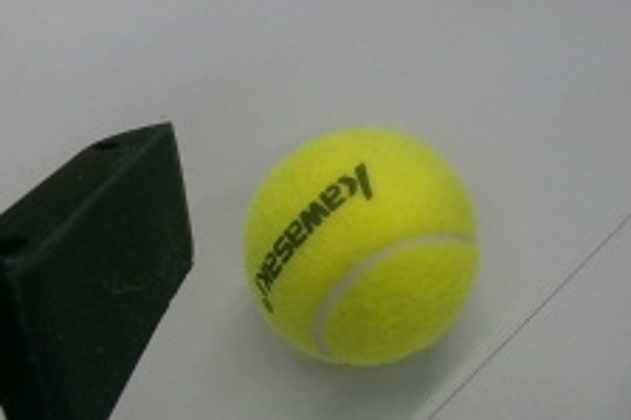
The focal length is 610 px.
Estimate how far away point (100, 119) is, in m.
0.219
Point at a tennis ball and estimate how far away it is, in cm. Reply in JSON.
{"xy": [359, 224], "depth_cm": 14.5}
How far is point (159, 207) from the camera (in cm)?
8.8
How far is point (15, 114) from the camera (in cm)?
21.5
